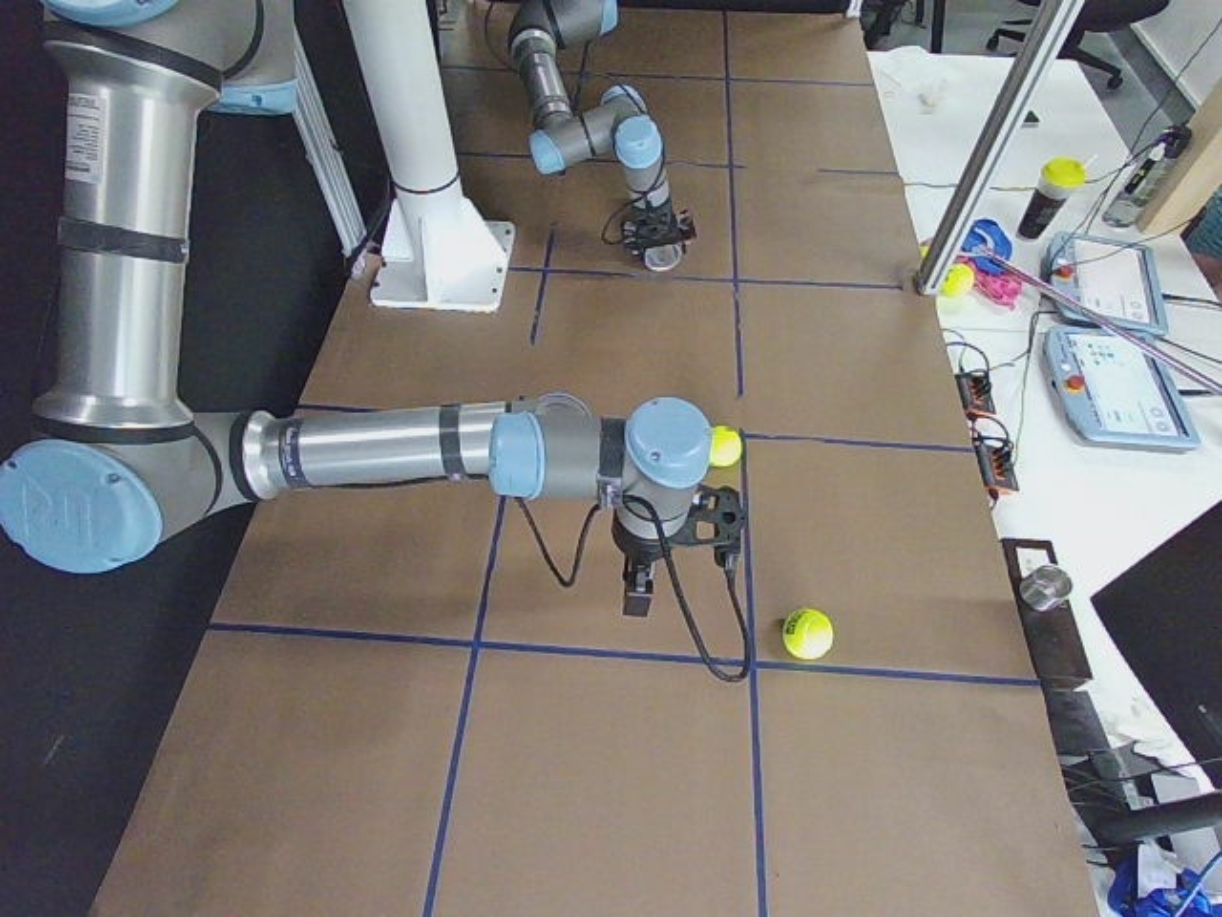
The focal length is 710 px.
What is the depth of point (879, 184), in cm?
164.6
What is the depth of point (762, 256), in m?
1.502
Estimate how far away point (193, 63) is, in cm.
53.8
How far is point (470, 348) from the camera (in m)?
1.354
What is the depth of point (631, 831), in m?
0.883
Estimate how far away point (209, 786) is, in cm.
91.5
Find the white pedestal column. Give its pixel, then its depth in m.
(436, 253), 1.368 m
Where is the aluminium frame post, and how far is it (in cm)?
(1005, 128), 113.6 cm
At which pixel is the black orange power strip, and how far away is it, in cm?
(997, 465), 128.1 cm
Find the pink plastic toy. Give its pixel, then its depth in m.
(991, 283), 1.574 m
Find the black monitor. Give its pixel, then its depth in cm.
(1169, 604), 87.4 cm
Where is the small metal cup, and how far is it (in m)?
(1045, 587), 1.081 m
